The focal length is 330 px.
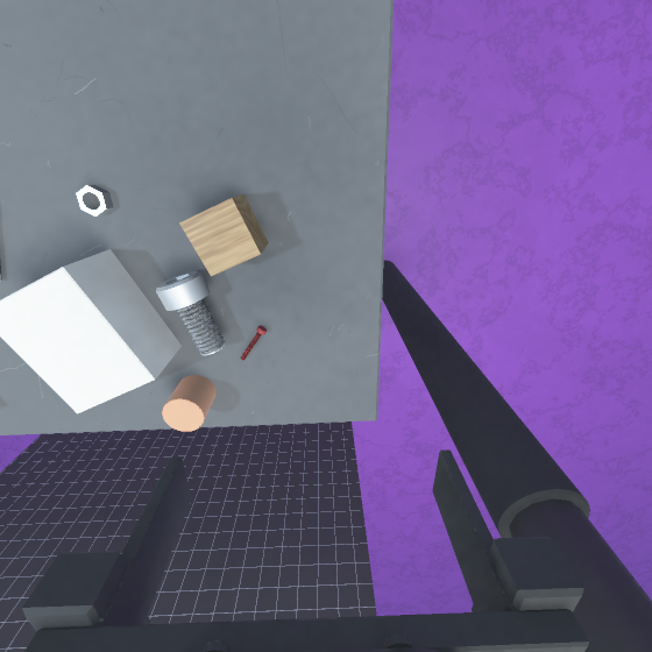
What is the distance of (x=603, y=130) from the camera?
3.225 ft

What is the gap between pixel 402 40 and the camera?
0.884 m

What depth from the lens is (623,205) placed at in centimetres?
107.3

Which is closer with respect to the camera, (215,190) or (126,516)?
(215,190)

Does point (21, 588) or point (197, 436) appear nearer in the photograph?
point (21, 588)

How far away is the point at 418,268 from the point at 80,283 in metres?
1.075

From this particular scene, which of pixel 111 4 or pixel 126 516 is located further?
pixel 126 516

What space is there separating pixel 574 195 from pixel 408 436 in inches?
42.48

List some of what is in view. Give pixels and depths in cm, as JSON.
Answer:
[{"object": "bolt", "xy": [254, 341], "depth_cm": 25.5}, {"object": "nut", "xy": [89, 204], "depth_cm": 21.3}, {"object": "cylinder", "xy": [189, 403], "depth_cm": 24.5}, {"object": "cube", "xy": [226, 234], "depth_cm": 19.3}, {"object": "box", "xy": [87, 331], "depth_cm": 20.2}]

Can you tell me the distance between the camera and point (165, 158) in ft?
0.678

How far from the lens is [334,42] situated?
0.184 m

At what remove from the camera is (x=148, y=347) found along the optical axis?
22.4 cm

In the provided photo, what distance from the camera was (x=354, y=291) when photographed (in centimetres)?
24.6

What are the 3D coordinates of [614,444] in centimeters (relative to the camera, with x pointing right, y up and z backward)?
(130.9, -53.7, -151.0)

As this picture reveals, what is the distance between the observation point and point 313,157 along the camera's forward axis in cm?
20.8

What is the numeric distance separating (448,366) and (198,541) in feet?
1.613

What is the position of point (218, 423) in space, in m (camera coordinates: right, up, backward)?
(-0.096, -0.086, -0.295)

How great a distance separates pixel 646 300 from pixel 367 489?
53.91 inches
